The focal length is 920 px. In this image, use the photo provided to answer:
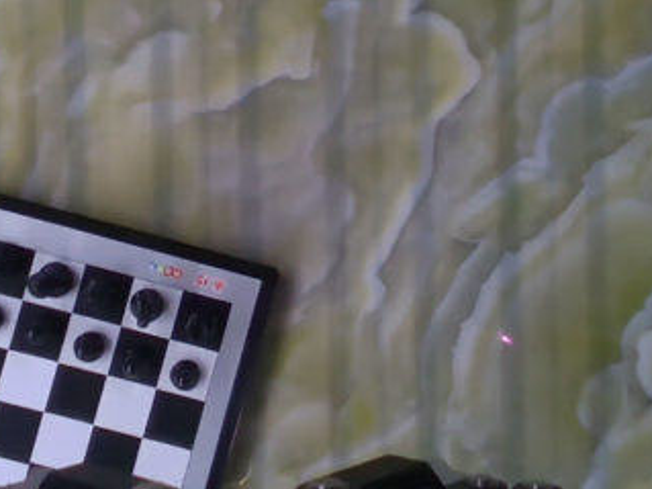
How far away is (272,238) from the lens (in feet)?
1.399

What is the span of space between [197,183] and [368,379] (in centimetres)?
12.1

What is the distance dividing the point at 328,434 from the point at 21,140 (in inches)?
7.72

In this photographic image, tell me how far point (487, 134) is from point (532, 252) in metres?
0.059

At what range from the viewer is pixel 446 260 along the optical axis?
43.5 centimetres

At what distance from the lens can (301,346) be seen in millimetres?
429

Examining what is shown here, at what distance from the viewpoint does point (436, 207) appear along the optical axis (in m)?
0.433

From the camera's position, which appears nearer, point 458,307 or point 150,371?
point 150,371

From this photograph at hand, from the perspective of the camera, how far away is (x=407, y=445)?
1.431 ft

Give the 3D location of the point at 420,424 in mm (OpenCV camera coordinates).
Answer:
(43, 83, 436)

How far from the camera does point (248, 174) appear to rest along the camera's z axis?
0.424 m

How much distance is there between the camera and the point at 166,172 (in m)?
0.421

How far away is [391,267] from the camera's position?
43.2 centimetres

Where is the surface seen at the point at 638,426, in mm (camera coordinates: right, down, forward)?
(144, 84, 446)

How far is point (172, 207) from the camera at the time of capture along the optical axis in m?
0.422

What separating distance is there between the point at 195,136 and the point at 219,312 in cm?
8.2

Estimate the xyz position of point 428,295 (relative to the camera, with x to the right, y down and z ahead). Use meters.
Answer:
(0.047, 0.024, 0.434)

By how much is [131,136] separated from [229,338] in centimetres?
10.3

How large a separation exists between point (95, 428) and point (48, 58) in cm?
16.9

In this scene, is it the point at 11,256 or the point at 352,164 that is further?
the point at 352,164

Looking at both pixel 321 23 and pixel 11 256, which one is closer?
pixel 11 256
